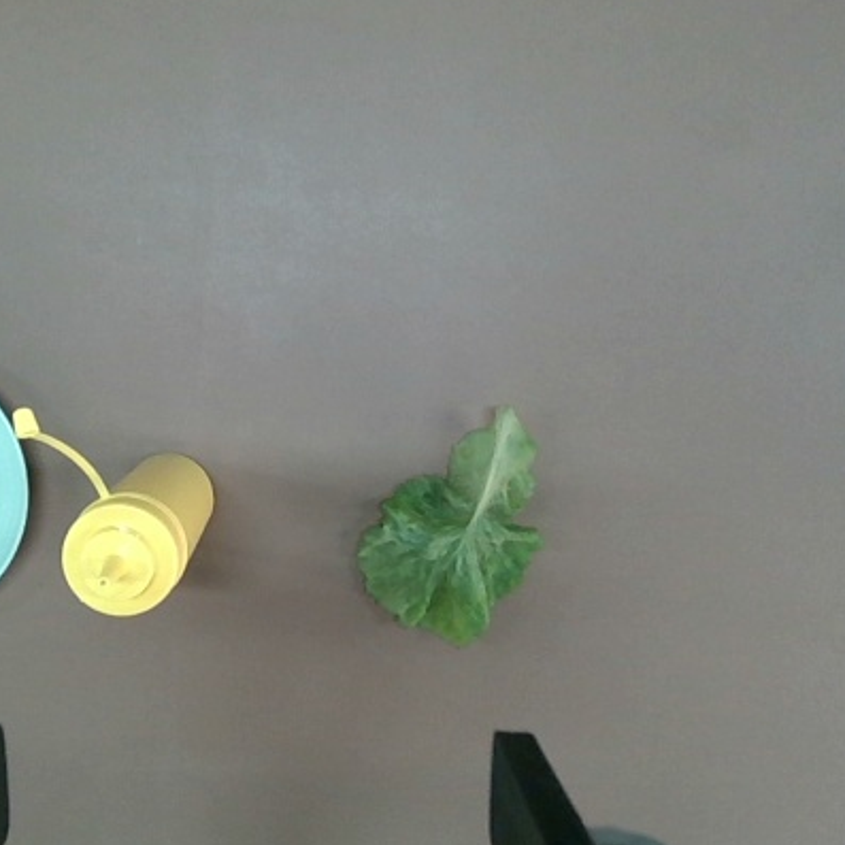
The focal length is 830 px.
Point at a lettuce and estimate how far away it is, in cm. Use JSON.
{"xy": [456, 541], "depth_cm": 57.8}
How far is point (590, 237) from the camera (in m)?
0.57
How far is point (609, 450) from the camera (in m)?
0.59
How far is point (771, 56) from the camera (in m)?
0.55
